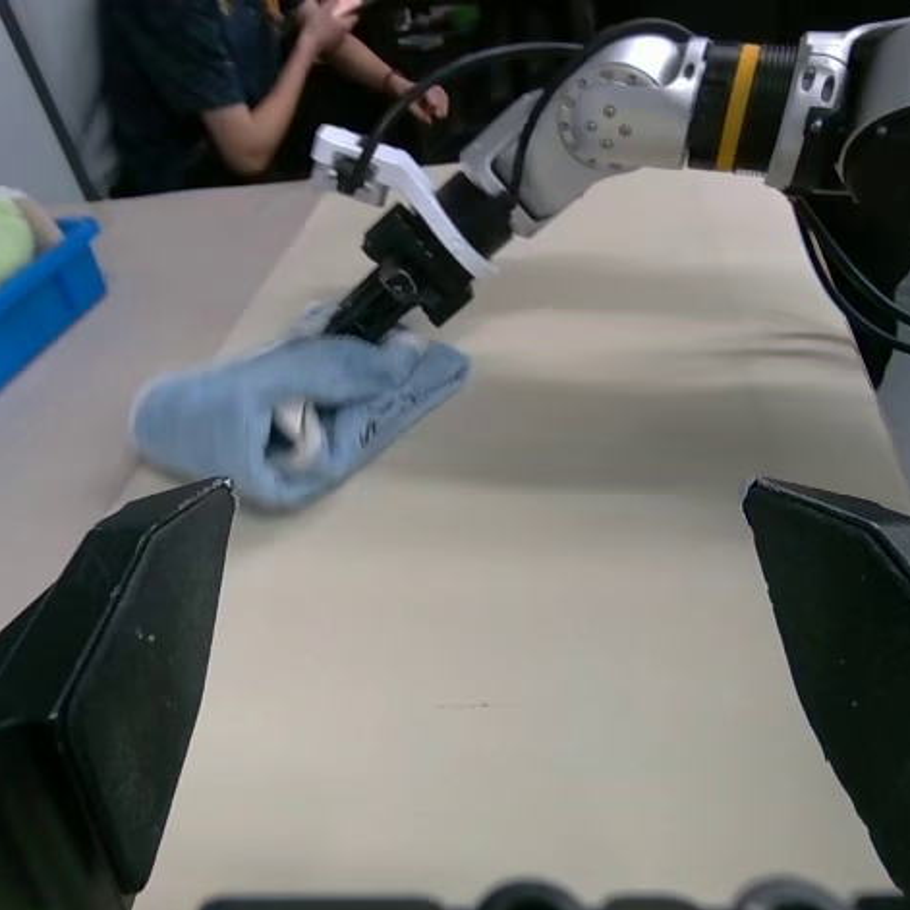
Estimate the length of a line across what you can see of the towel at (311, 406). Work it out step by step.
Real size ~ 16.8 cm
Endpoints: (166, 470), (450, 347)
Size in the image = sqrt((450 - 166)**2 + (470 - 347)**2) = 309 px
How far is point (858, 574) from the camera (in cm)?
7.7
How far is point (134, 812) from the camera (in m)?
0.069
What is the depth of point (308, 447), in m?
0.366
